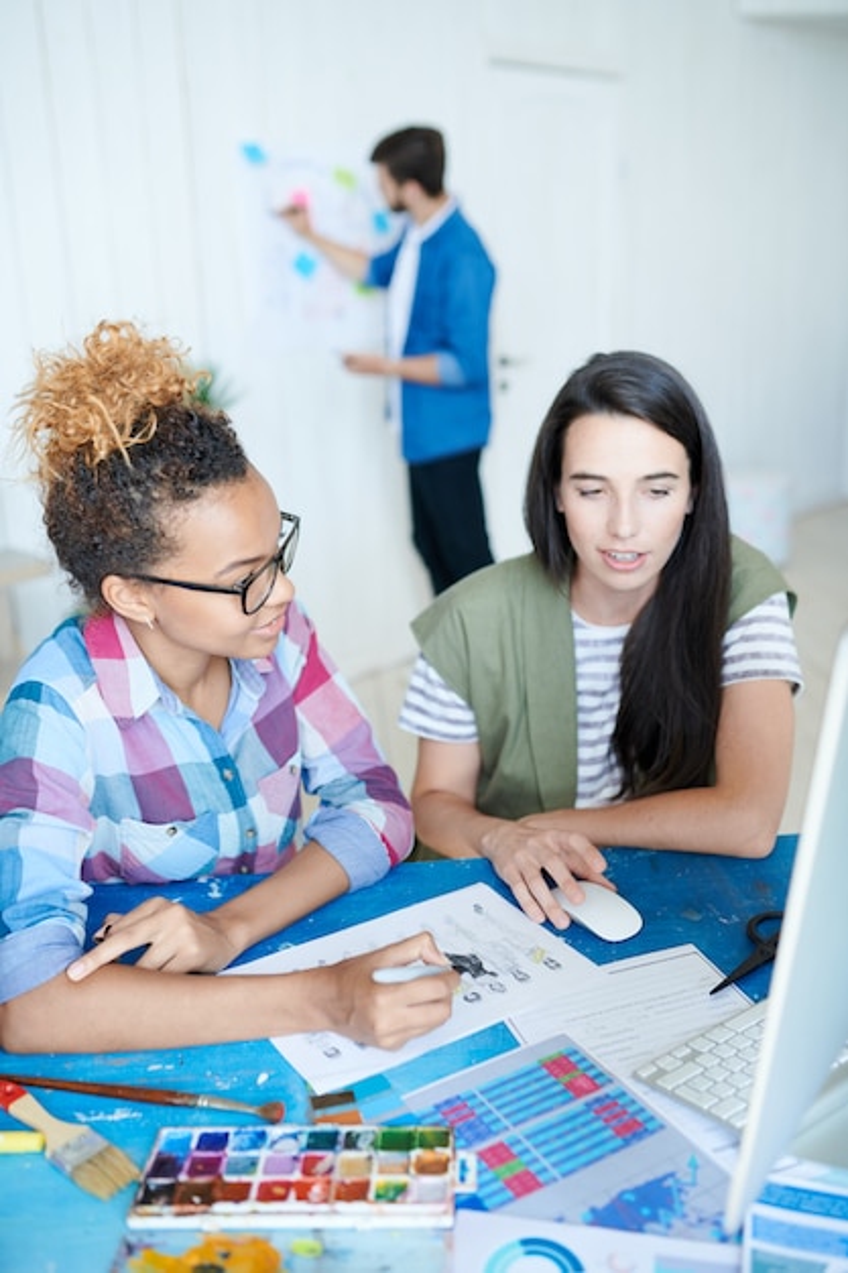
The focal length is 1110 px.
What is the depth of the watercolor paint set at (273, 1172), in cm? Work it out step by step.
Edge pixels: (141, 1178), (457, 1178)
Physical size across the line of sight ≈ 22.1 cm
Size in pixels = 457 − 141 = 316 px
Distance from the camera = focal length × physical size / size in pixels = 1110 × 22.1 / 316 = 77.6 cm
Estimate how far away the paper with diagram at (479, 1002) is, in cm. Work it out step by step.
Edge pixels: (271, 1043), (546, 929)
Physical size across the line of sight ≈ 27.9 cm
Size in pixels = √((546 − 271)² + (1043 − 929)²) = 298 px
Distance from the camera = focal length × physical size / size in pixels = 1110 × 27.9 / 298 = 103.9 cm
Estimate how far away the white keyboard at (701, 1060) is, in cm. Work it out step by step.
Edge pixels: (740, 1011), (740, 1132)
Physical size across the line of sight ≈ 9.5 cm
Size in pixels = 1132 − 1011 = 121 px
Distance from the camera = focal length × physical size / size in pixels = 1110 × 9.5 / 121 = 87.1 cm
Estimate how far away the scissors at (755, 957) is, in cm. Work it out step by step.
Edge pixels: (762, 912), (717, 993)
Physical size across the line of sight ≈ 8.6 cm
Size in pixels = √((762 − 717)² + (993 − 912)²) = 93 px
Distance from the camera = focal length × physical size / size in pixels = 1110 × 8.6 / 93 = 102.6 cm
